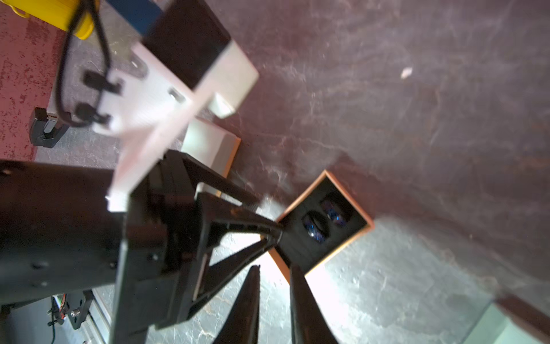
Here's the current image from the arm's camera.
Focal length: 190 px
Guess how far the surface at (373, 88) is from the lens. 0.152 m.
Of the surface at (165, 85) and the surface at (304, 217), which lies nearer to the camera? The surface at (165, 85).
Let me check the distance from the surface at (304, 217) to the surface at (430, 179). 0.092 m.
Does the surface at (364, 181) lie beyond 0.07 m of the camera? Yep.
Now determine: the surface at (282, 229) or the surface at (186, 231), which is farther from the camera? The surface at (282, 229).
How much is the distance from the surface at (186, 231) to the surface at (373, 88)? 0.161 m.
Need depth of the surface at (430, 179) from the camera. 0.134 m.
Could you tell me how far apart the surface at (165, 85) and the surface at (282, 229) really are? 0.119 m.
